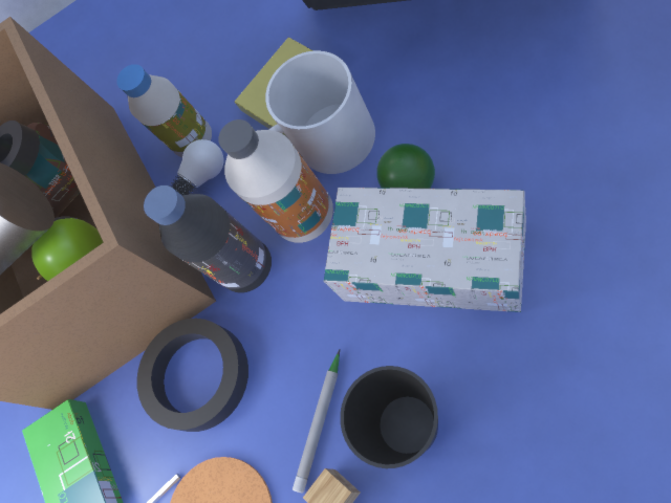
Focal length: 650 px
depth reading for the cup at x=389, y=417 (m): 0.585
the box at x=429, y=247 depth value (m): 0.560
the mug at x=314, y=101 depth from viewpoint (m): 0.702
